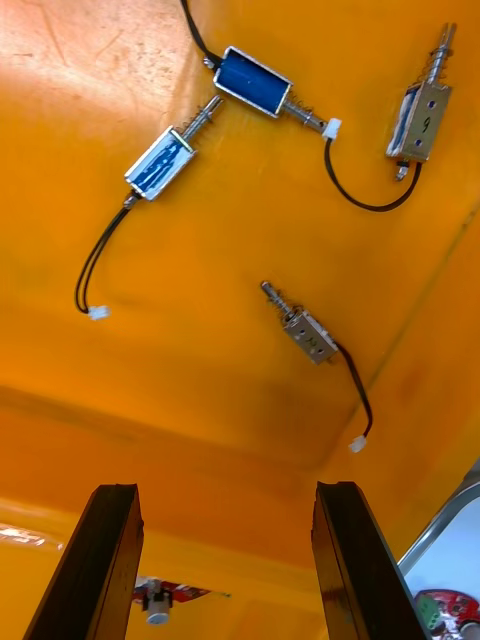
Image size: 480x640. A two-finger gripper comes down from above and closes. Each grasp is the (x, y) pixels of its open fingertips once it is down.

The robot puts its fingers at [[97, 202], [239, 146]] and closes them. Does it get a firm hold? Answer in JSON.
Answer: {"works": true}

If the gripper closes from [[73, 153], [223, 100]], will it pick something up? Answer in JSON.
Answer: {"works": false, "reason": "slips"}

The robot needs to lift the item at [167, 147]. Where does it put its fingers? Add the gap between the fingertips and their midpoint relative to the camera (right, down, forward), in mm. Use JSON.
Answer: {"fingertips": [[147, 111], [210, 176]], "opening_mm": 38, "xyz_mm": [-23, -74, 174]}

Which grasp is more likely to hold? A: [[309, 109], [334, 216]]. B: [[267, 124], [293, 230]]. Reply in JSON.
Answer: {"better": "A", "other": "misses"}

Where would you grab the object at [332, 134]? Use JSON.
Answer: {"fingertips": [[291, 175], [352, 155]]}

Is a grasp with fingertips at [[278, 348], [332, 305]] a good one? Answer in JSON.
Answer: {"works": true}

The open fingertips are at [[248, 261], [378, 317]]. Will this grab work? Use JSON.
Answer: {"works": false, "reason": "slips"}

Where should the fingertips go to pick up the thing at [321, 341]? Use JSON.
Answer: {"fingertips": [[267, 337], [324, 293]]}

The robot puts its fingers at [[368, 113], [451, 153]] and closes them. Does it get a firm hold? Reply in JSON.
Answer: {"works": true}

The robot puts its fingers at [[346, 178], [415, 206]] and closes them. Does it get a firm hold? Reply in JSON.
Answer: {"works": false, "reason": "blocked"}

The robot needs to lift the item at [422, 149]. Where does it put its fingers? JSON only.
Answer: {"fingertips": [[372, 109], [446, 144]]}

